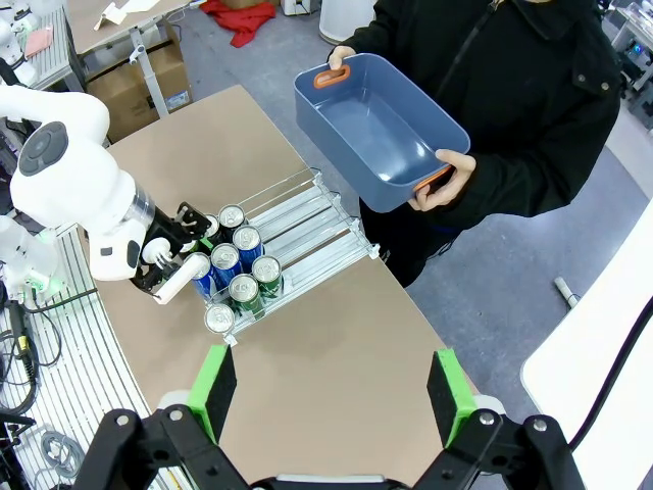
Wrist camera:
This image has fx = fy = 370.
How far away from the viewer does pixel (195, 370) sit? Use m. 0.692 m.
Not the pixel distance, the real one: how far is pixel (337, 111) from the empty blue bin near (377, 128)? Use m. 0.082 m.
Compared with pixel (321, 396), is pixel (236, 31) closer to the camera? No.
